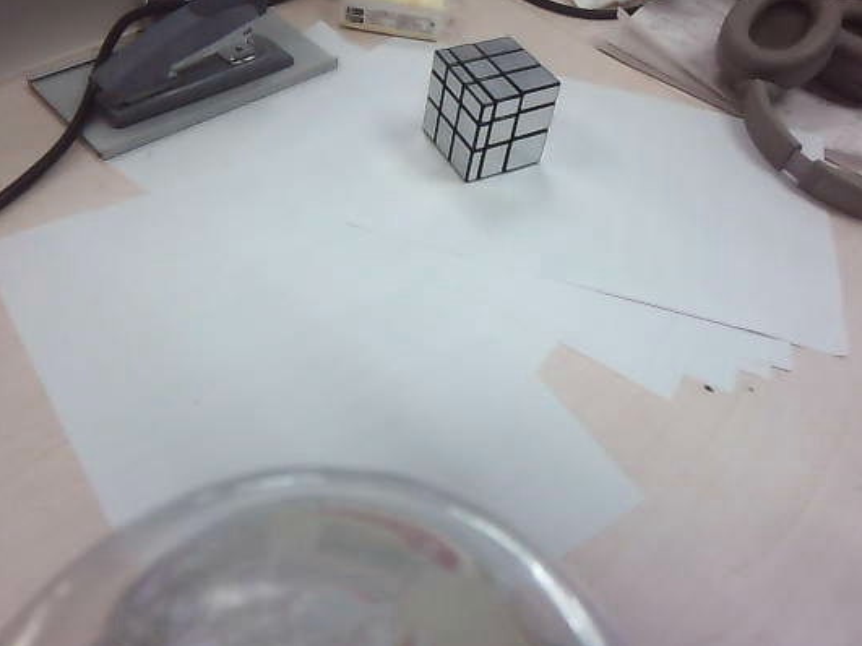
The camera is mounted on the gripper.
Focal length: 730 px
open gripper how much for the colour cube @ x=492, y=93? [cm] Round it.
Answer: Somewhere near 8 cm.
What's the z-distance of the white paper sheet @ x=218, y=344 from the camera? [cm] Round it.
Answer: Somewhere near 37 cm.
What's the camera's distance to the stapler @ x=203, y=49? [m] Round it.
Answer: That's 0.47 m.
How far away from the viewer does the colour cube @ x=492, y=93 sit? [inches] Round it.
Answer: Roughly 17 in.
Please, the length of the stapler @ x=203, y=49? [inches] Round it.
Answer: 4 in or so.
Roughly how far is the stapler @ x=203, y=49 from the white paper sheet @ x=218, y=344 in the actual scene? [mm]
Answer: Around 214 mm, point to point.
